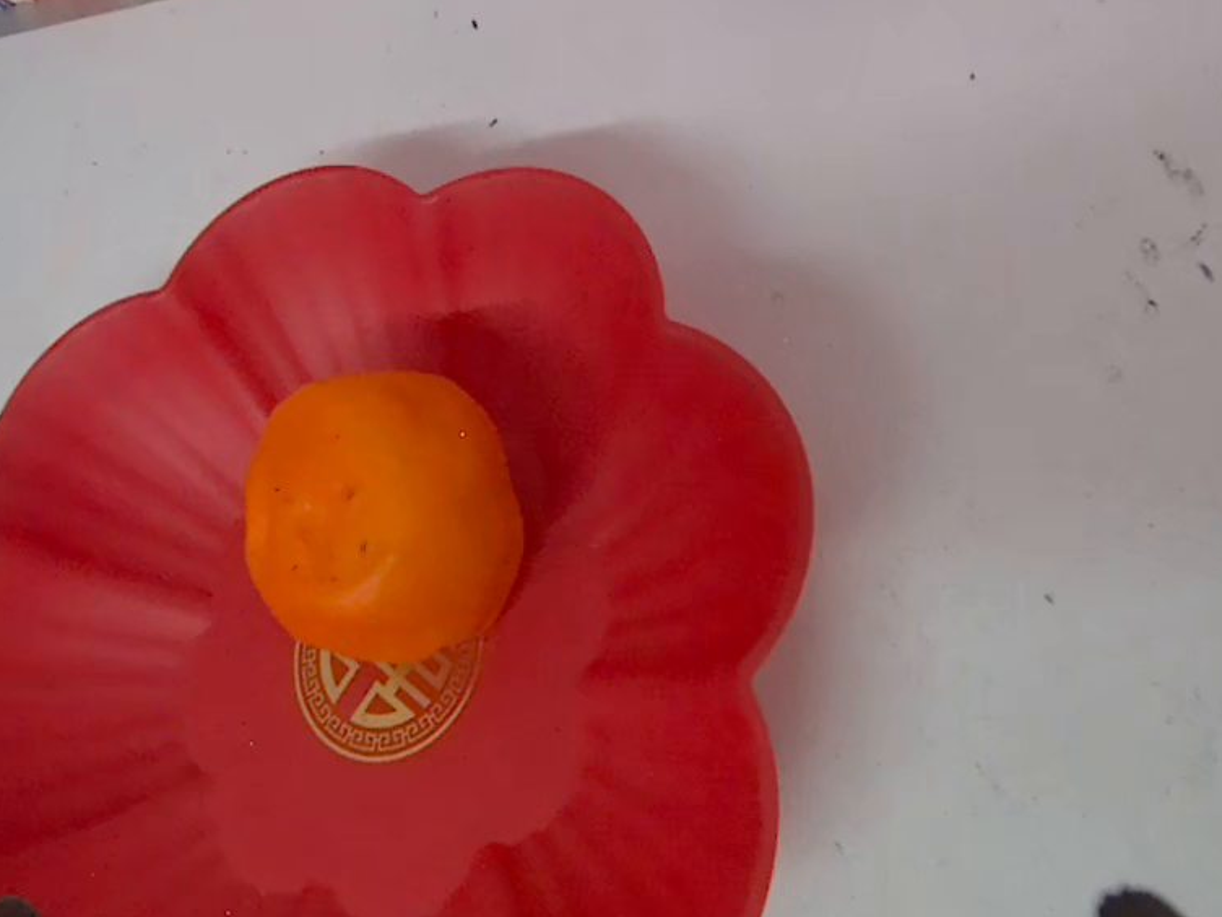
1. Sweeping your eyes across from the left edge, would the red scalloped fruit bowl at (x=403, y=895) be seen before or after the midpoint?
Before
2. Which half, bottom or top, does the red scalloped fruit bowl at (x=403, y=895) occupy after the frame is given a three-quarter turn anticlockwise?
Top
